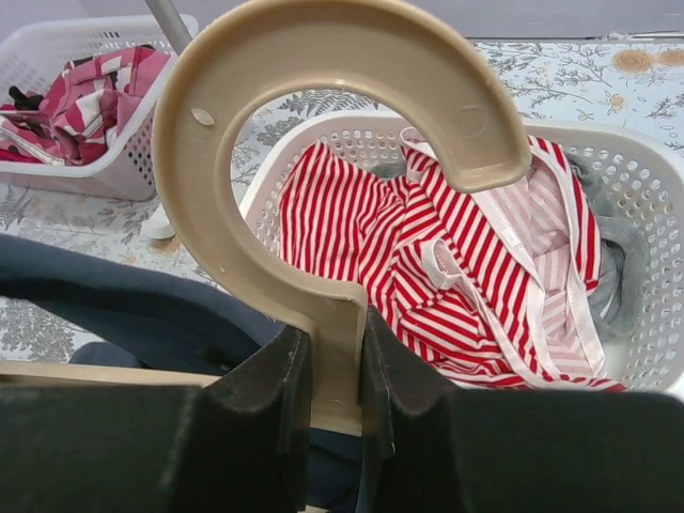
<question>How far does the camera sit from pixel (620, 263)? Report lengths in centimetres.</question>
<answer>34.4 centimetres.</answer>
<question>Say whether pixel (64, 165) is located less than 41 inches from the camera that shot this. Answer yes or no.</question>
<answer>Yes.</answer>
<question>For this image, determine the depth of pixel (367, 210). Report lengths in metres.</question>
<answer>0.406 metres.</answer>
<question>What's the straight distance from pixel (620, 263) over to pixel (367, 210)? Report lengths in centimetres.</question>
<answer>22.2 centimetres.</answer>
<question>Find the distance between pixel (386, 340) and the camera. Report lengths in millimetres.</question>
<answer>106 millimetres.</answer>
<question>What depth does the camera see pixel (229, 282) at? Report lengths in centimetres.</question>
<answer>10.7 centimetres.</answer>
